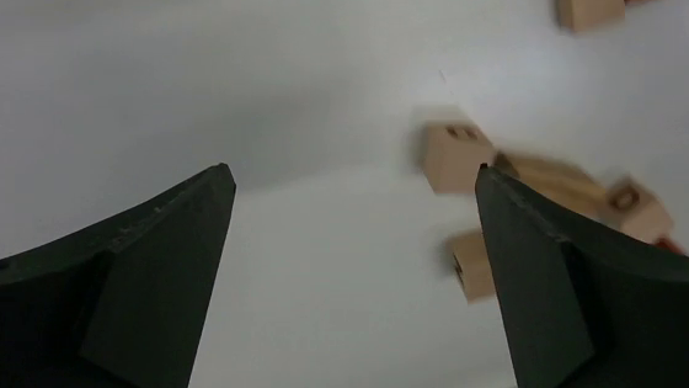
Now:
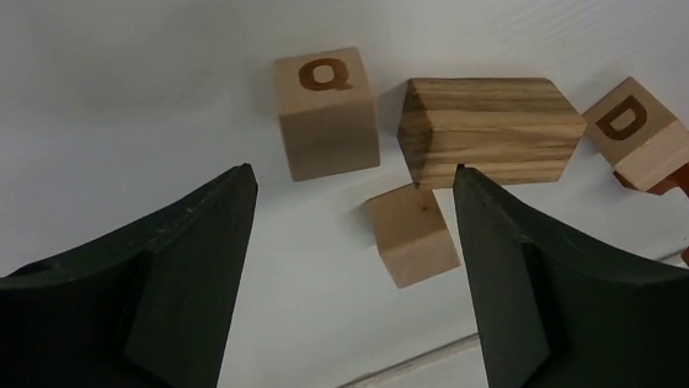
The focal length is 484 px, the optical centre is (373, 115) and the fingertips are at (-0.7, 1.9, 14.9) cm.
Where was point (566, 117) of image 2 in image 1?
[593, 186]
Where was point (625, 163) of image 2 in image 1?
[626, 226]
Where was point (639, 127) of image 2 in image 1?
[633, 205]
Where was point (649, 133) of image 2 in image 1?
[639, 209]
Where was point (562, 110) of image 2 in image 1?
[590, 182]
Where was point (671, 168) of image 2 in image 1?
[654, 235]
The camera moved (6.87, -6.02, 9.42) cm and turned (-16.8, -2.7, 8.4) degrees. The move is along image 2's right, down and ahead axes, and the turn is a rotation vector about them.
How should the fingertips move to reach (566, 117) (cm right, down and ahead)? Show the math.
Match in image 1: (593, 186)
Lens distortion: small
Corrected for the turn = (593, 186) rotated by (16.8, 2.7, -8.4) degrees = (621, 8)
Parallax in y = 8 − 117 = -109 px
Pixels from centre = 8 − 115 = -107 px
Depth = (focal length × move down − pixels from centre × move ahead) ÷ parallax = (484 × (-6.02) − (-107) × 9.42) ÷ (-109) = (-2913.68 − (-1007.94)) ÷ (-109) = -1905.74 ÷ (-109) = 17.5 cm
Right of the camera = (x − centre x) × depth ÷ focal length = (566 − 373) × 17.5 ÷ 484 = 7.0 cm
Down from the camera = (y − centre y) × depth ÷ focal length = (117 − 115) × 17.5 ÷ 484 = 0.1 cm
Offset = (right, down, depth) − fingertips = (7.0, 0.1, 17.5) − (-0.7, 1.9, 14.9) = (7.7, -1.8, 2.6) cm
If I closed now, would that point be between the fingertips? no
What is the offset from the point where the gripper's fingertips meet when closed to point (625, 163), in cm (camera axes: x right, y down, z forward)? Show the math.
Match in image 1: (626, 226)
Lens distortion: small
Corrected for the turn = (626, 226) rotated by (16.8, 2.7, -8.4) degrees = (656, 43)
Parallax in y = 43 − 163 = -120 px
Pixels from centre = 43 − 115 = -72 px
Depth = (focal length × move down − pixels from centre × move ahead) ÷ parallax = (484 × (-6.02) − (-72) × 9.42) ÷ (-120) = (-2913.68 − (-678.24)) ÷ (-120) = -2235.44 ÷ (-120) = 18.6 cm
Right of the camera = (x − centre x) × depth ÷ focal length = (625 − 373) × 18.6 ÷ 484 = 9.7 cm
Down from the camera = (y − centre y) × depth ÷ focal length = (163 − 115) × 18.6 ÷ 484 = 1.8 cm
Offset = (right, down, depth) − fingertips = (9.7, 1.8, 18.6) − (-0.7, 1.9, 14.9) = (10.4, -0.1, 3.7) cm
If I closed now, would that point be between the fingertips? no
